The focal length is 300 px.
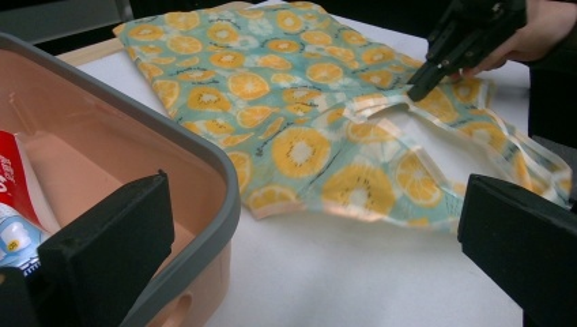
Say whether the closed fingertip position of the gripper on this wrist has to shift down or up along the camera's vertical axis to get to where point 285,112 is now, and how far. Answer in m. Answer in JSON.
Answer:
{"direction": "up", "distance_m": 0.058}

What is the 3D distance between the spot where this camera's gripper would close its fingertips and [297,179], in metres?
0.121

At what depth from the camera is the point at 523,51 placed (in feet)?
1.053

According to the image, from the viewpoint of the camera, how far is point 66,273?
0.052m

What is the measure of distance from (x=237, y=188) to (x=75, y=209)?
0.159 meters

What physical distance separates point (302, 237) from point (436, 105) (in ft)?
0.746

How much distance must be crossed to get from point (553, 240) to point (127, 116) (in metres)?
0.199

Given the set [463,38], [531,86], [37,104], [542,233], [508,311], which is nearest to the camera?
[542,233]

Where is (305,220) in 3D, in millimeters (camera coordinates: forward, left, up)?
(227, -13, -43)

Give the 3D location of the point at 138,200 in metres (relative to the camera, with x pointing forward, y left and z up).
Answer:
(0.070, 0.036, -0.009)

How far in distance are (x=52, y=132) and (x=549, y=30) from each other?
0.499 meters

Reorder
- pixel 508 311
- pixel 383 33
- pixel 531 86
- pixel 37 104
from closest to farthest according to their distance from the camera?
pixel 508 311 < pixel 37 104 < pixel 531 86 < pixel 383 33

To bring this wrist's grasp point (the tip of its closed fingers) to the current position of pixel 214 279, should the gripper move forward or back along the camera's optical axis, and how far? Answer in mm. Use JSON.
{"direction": "forward", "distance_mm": 33}

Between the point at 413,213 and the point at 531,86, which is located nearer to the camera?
the point at 413,213

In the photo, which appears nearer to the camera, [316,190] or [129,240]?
[129,240]

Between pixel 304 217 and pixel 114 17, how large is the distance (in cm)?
182.3

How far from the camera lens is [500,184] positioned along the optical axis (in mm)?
77

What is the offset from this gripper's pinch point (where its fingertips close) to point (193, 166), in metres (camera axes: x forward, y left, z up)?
(0.051, 0.062, 0.006)

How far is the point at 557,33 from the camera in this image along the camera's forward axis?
31.0 centimetres

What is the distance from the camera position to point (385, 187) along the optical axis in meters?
0.225

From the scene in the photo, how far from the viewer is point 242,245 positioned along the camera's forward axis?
0.681 ft

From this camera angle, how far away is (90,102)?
196 mm

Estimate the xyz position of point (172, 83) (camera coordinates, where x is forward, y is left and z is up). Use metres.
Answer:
(0.333, 0.132, 0.090)

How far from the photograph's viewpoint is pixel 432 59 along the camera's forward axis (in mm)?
326

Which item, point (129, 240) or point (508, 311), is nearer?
point (129, 240)

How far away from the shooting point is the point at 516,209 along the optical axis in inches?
2.68
